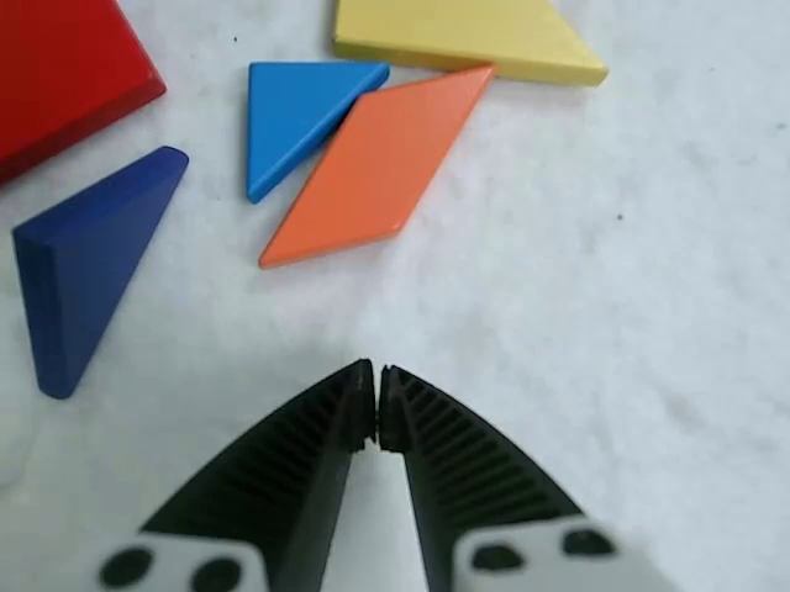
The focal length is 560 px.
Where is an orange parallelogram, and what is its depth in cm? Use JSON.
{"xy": [377, 167], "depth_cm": 13.2}
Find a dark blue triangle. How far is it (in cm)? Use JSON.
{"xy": [87, 265], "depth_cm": 11.7}
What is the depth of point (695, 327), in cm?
14.1
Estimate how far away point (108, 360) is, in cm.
13.5
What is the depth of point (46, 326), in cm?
11.8
